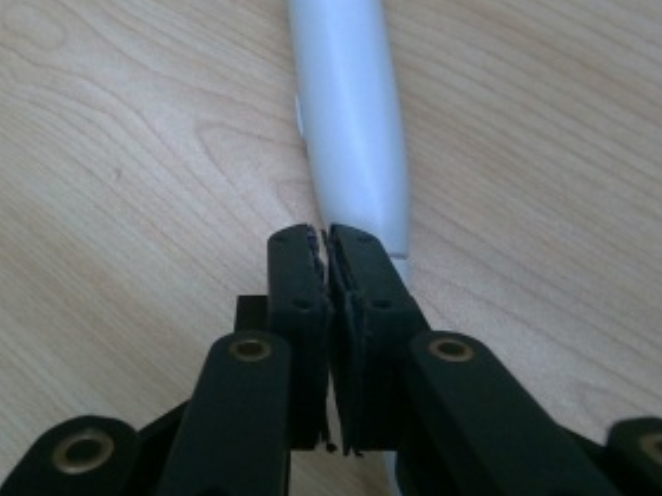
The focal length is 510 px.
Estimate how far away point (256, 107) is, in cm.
14.8
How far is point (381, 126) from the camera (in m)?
0.127
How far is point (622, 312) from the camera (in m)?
0.127
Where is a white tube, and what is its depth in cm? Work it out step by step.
Pixel: (348, 95)
Endpoints: (298, 119), (397, 108)
Apparent span = √((397 − 298)² + (119 − 108)²) = 100 px
Real span ≈ 2.6 cm
Depth = focal length × real span / apparent span = 510 × 2.6 / 100 = 13.3 cm
